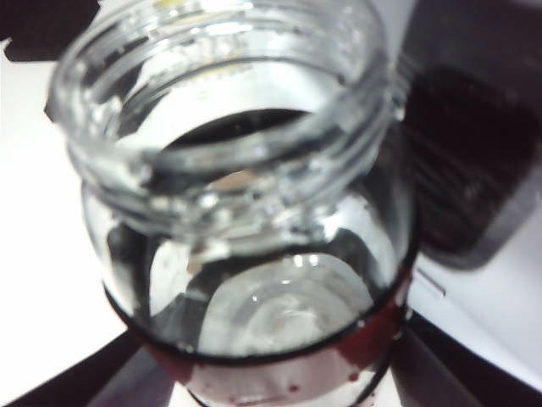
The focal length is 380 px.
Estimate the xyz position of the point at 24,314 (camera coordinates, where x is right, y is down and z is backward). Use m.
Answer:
(-0.172, 0.076, -0.263)

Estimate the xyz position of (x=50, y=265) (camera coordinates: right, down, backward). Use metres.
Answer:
(-0.163, 0.046, -0.281)

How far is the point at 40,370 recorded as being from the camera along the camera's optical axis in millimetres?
243

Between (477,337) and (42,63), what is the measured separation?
46.2 centimetres

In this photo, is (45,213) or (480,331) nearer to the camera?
(480,331)

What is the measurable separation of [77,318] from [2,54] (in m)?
0.331

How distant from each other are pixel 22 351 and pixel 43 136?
0.619 feet

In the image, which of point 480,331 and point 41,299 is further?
point 41,299

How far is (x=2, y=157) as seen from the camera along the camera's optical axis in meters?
0.338

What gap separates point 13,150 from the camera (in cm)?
34.1

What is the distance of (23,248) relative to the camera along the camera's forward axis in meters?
0.289

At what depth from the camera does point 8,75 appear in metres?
0.397

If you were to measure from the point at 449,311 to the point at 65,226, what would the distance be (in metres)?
0.275

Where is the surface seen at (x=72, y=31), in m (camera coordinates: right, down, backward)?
(-0.225, -0.188, -0.427)

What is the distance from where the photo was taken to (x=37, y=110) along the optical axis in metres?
0.367

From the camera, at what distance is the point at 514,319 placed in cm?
19.2

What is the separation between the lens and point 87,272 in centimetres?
27.6

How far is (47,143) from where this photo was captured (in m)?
0.343

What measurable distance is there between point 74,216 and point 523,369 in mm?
316
